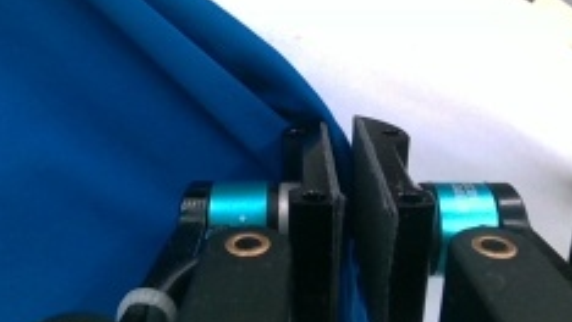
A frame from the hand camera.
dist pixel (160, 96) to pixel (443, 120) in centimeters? ~12.6 cm.
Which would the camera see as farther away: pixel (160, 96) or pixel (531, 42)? Pixel (531, 42).
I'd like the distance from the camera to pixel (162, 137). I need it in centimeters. ~16.0 cm.
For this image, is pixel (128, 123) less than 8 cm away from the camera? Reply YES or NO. NO.
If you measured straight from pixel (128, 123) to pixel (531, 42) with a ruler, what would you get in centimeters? ~24.1 cm.
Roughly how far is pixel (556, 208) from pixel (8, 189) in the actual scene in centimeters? ~20.5 cm.
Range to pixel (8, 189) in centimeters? ~14.1 cm.
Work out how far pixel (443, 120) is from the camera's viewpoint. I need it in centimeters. ~22.9 cm.
